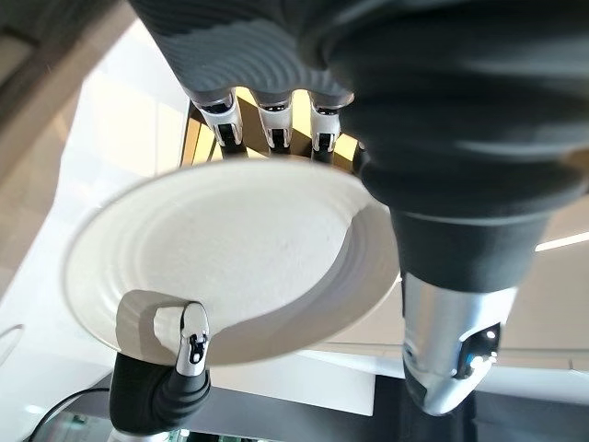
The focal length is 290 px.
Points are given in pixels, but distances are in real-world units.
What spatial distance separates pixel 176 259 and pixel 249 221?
0.057 m

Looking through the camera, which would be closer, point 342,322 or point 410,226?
point 410,226

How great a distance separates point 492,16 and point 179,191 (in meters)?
0.129

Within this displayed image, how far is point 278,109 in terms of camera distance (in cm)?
13.7

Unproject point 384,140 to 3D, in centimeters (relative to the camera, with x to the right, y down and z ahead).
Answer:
(1.8, -2.1, 6.3)

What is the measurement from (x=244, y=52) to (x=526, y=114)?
0.069 meters

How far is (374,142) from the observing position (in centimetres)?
6.4

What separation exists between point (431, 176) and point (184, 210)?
0.430ft

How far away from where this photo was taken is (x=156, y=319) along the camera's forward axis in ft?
0.707

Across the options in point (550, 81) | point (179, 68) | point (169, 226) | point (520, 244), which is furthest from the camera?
point (169, 226)

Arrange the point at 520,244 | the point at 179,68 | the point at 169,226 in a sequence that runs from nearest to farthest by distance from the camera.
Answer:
the point at 520,244 < the point at 179,68 < the point at 169,226

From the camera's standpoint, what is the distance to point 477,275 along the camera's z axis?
2.82 inches

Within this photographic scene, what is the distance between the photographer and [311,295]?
0.233 meters

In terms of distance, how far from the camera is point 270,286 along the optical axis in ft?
0.749

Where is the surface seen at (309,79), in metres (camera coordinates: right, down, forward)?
(0.003, -0.051, 0.092)

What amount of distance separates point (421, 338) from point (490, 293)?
0.090 feet

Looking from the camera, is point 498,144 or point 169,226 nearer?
point 498,144

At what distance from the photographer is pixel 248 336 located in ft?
0.810

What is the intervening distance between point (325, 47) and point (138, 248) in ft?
0.511

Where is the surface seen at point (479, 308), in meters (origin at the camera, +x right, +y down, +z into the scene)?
(0.048, 0.019, 0.078)

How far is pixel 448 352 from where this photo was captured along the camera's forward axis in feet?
0.295

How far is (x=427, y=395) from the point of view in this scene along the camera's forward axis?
10.6 centimetres
